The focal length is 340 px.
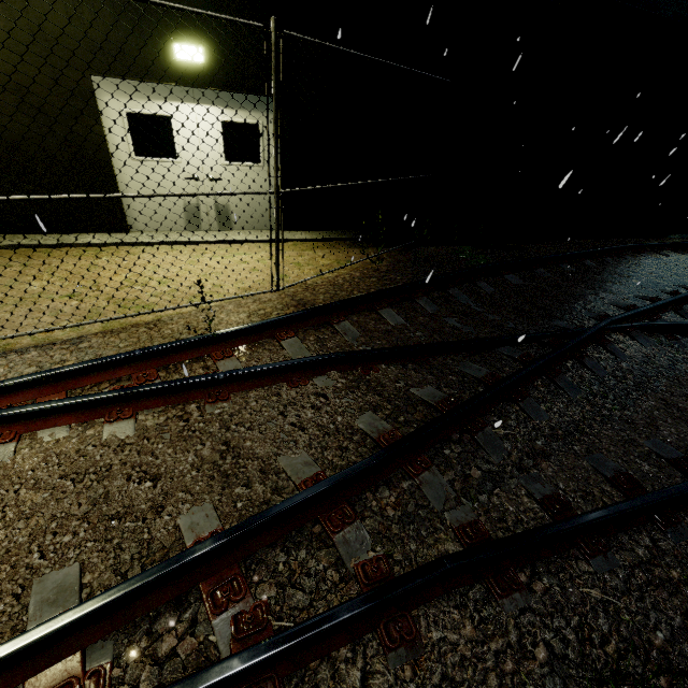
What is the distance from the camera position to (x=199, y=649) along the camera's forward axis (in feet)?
5.62

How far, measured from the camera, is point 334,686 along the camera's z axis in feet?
5.44

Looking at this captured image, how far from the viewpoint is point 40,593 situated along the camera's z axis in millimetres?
1841

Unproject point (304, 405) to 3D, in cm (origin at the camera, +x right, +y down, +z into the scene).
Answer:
(-36, 57, 318)

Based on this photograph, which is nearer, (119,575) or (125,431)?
(119,575)

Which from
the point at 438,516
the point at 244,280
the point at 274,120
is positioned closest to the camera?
the point at 438,516

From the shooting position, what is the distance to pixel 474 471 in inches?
108

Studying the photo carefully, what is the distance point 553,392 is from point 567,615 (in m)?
2.14

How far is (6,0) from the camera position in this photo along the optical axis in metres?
4.75

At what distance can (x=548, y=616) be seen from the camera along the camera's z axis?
200cm

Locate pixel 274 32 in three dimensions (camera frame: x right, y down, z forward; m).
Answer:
(-0.72, -3.25, 3.60)

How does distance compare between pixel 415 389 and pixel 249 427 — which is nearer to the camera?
pixel 249 427

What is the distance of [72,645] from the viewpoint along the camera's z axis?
1636 millimetres

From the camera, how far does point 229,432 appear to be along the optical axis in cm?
285

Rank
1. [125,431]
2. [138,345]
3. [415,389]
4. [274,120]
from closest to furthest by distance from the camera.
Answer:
[125,431] → [415,389] → [138,345] → [274,120]

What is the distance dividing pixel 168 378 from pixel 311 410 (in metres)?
1.43

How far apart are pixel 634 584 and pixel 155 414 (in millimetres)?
3679

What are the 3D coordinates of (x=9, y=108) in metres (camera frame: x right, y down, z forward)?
(-5.18, -3.65, 5.32)

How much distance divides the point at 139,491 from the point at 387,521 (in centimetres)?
171

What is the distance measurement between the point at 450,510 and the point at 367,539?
676 mm

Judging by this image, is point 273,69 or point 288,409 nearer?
point 288,409

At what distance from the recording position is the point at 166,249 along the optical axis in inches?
256

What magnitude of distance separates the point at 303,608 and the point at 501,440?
206cm
